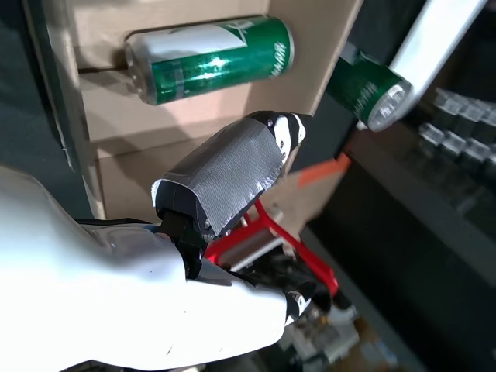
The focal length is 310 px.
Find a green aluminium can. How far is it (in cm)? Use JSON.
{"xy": [174, 63], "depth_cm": 21.4}
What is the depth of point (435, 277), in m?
1.90
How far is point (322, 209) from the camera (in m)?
2.73
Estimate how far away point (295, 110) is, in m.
0.29
